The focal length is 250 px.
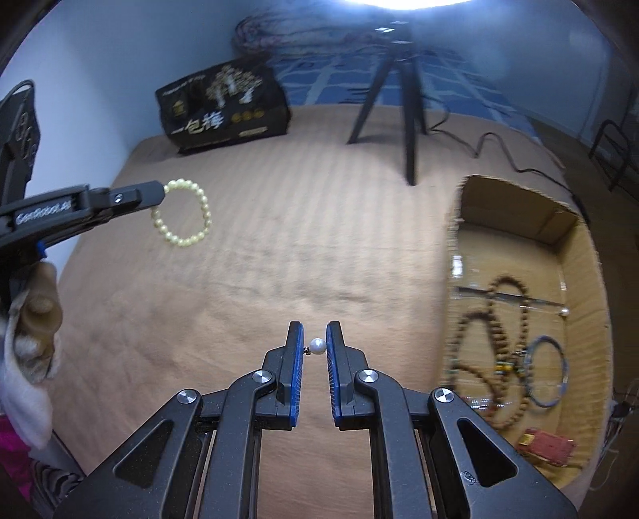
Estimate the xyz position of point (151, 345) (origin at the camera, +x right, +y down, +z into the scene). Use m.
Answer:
(-0.181, 0.089, 0.219)

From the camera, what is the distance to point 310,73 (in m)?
0.57

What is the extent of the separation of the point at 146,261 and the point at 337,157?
302 millimetres

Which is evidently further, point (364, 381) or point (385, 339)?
point (385, 339)

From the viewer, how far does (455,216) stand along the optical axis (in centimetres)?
16.0

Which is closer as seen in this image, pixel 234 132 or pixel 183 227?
pixel 183 227

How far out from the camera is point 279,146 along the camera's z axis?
0.35 m

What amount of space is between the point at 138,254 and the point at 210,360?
210 millimetres

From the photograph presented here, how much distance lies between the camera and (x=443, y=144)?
0.30 meters

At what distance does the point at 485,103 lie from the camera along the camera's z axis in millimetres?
395

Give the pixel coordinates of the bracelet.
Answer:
(184, 218)

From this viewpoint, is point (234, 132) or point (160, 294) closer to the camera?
point (160, 294)

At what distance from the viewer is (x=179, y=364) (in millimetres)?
204

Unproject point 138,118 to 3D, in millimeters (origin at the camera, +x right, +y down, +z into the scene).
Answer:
(-488, -408, 456)

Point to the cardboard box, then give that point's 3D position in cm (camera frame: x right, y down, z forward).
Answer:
(451, 256), at (9.3, -0.6, 14.7)

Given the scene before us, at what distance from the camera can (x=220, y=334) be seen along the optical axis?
215 millimetres

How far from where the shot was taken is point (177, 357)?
0.681ft

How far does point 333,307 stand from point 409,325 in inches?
2.65

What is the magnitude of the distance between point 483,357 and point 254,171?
13.93 inches

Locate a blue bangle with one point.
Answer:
(547, 371)

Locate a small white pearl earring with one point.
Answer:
[316,344]
